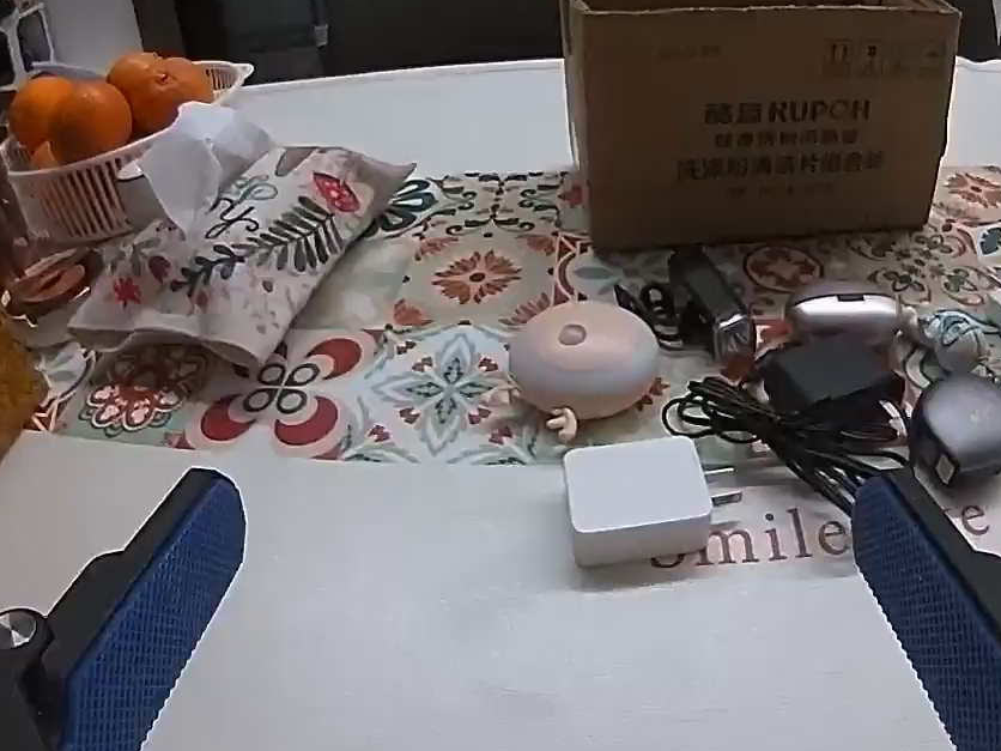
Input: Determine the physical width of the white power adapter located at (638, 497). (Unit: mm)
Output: I'd estimate 54 millimetres.
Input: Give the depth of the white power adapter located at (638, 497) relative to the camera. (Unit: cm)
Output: About 26.9 centimetres from the camera.
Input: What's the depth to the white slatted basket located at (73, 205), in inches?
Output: Depth: 19.8 inches.
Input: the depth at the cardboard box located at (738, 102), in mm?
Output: Depth: 393 millimetres.
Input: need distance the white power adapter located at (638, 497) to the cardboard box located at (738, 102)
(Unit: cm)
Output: That's roughly 22.9 centimetres.
